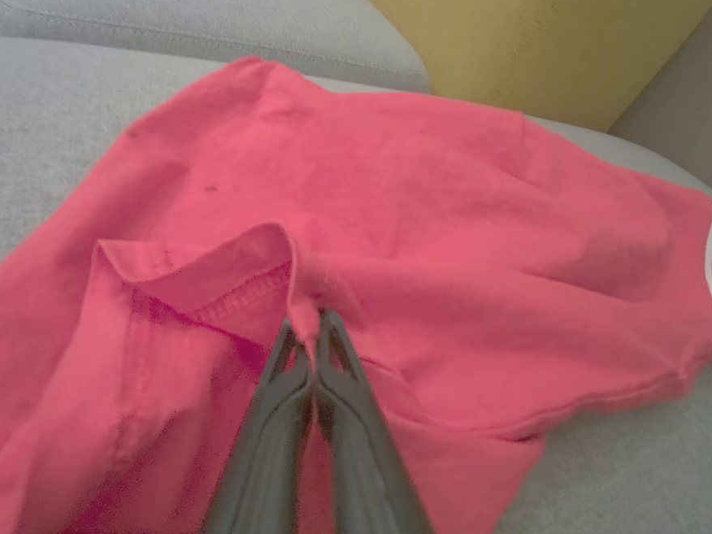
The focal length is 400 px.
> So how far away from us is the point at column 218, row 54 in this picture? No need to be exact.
43 centimetres
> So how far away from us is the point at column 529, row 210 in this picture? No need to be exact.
19 centimetres
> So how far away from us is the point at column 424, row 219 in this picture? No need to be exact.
18 centimetres
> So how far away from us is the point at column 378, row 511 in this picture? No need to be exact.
6 centimetres
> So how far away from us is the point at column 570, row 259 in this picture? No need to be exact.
18 centimetres
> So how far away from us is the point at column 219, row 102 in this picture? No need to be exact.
18 centimetres
